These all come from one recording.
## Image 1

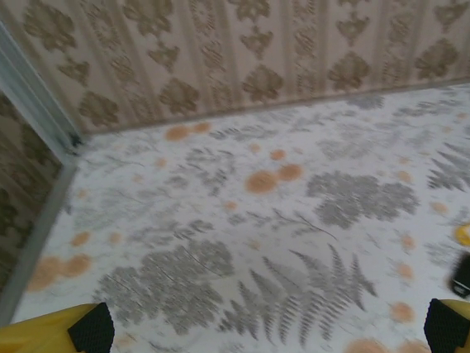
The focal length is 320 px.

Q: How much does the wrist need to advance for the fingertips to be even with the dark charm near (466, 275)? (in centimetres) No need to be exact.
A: Approx. 18 centimeters.
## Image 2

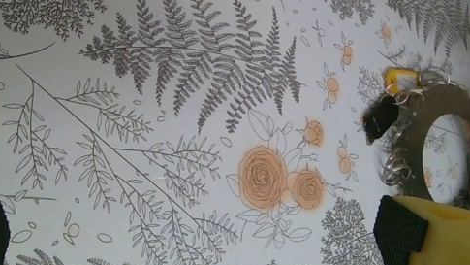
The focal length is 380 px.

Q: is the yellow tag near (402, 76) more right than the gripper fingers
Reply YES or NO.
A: YES.
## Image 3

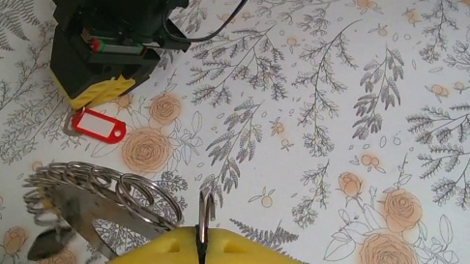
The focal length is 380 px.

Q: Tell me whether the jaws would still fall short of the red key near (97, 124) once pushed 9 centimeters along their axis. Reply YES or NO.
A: YES.
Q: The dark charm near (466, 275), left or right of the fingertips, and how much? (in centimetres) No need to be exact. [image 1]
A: Right: 20 centimeters.
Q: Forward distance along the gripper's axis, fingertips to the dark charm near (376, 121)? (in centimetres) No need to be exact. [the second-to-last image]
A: Approx. 19 centimeters.
